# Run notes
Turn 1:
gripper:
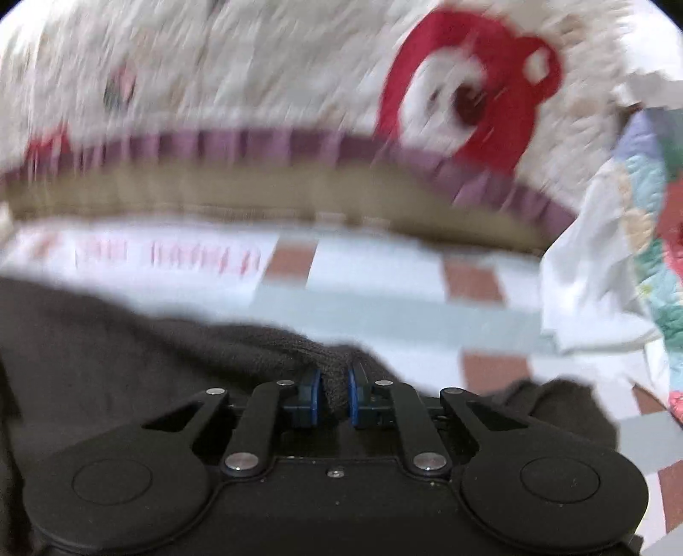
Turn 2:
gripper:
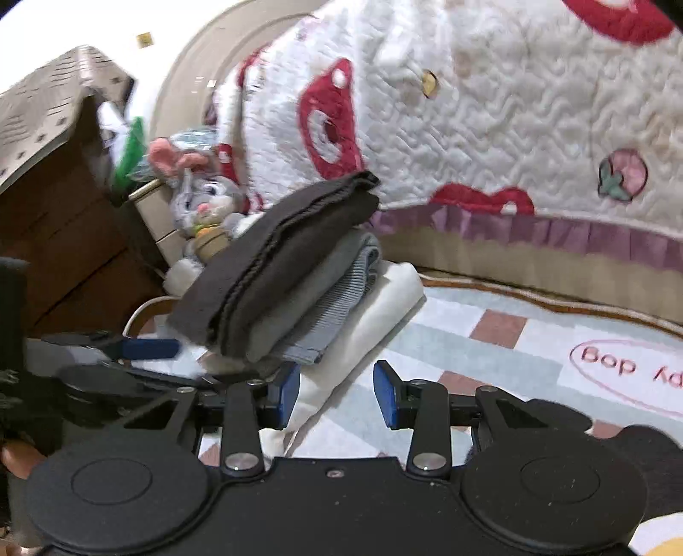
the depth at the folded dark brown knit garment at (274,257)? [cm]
36.3 centimetres
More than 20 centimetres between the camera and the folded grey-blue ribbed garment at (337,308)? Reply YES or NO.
YES
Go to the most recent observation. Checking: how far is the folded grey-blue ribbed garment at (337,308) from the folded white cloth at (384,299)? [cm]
7.7 centimetres
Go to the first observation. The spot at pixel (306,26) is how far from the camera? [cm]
24.0 centimetres
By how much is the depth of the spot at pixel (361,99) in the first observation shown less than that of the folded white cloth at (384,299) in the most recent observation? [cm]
16.6 centimetres
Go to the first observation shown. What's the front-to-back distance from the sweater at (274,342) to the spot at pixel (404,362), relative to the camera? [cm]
7.8 centimetres
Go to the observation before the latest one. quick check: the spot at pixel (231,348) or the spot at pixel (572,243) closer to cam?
the spot at pixel (231,348)
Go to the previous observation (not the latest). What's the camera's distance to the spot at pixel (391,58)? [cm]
25.1 centimetres
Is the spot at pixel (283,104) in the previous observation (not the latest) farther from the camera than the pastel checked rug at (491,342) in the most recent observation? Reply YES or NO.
NO
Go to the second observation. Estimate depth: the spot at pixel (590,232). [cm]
30.5 centimetres
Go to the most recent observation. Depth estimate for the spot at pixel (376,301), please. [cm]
44.6 centimetres
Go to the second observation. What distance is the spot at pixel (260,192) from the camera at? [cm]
73.5 centimetres
